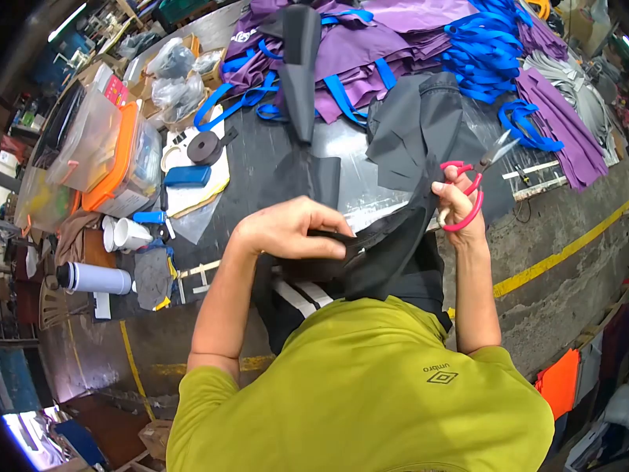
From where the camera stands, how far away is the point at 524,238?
1132mm

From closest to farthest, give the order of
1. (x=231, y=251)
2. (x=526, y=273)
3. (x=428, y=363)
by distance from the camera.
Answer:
(x=428, y=363), (x=231, y=251), (x=526, y=273)

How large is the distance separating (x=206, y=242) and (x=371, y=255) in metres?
0.42

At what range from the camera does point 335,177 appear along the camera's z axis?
21.03 inches

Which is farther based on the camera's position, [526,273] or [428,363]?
[526,273]

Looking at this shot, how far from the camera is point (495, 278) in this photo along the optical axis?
115.1 cm

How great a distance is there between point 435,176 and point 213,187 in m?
0.52

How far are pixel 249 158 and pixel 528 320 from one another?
1.75 m

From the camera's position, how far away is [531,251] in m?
1.11

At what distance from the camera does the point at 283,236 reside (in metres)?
0.30

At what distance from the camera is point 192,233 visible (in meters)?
0.59

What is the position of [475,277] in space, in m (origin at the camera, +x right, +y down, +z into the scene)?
(0.266, 0.068, 0.333)

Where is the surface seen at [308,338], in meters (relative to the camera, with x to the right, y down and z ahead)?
(-0.011, 0.152, 0.339)

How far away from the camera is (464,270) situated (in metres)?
0.35

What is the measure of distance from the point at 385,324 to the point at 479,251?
0.625 ft

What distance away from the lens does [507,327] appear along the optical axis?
1.04m

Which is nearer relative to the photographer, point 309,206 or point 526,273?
point 309,206

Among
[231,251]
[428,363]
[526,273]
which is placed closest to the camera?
[428,363]

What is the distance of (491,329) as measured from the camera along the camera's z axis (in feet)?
1.06

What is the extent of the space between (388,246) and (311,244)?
157 millimetres

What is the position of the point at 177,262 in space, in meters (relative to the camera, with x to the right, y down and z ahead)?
(-0.378, 0.070, 0.587)

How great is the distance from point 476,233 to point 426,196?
100 millimetres
